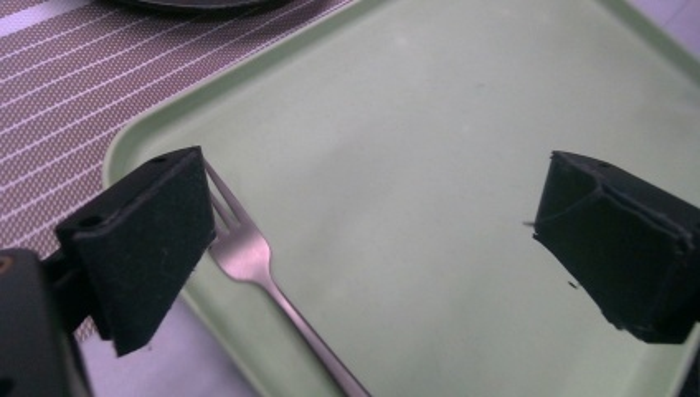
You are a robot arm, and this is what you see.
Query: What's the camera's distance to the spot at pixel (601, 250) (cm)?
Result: 7.2
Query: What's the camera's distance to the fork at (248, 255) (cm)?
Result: 16.2
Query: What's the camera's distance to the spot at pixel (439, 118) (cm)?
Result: 21.4
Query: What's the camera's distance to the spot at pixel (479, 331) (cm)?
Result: 17.2
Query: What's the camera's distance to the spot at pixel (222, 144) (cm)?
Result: 17.9
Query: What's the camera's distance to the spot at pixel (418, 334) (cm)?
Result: 16.5
